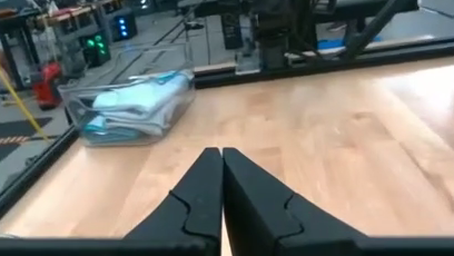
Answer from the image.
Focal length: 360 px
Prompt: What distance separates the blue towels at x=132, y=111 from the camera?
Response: Roughly 57.1 centimeters.

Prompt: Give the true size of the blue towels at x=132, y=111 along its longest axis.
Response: Roughly 19.5 centimeters.

